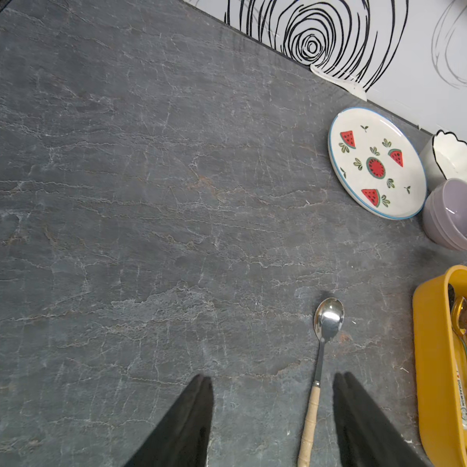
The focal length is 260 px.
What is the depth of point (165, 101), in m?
0.348
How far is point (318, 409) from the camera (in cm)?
28.8
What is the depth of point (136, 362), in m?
0.242
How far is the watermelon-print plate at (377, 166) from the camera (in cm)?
42.0
